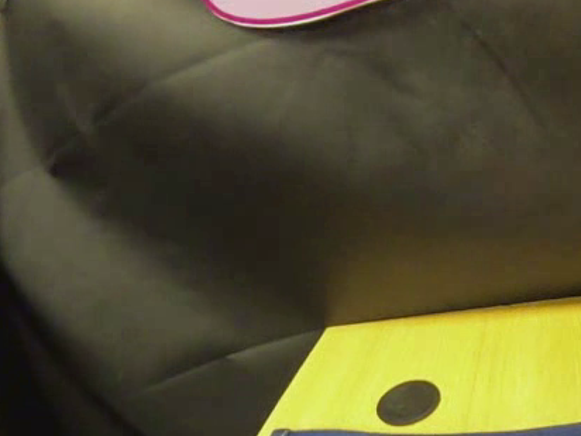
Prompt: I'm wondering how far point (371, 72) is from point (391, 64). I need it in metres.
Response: 0.016 metres

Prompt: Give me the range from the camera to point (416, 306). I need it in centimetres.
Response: 42.5 centimetres

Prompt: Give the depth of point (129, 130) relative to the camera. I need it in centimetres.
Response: 40.4 centimetres

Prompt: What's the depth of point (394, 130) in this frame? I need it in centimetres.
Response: 32.5 centimetres

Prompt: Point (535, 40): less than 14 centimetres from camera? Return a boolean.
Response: False

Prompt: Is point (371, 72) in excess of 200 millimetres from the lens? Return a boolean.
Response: True

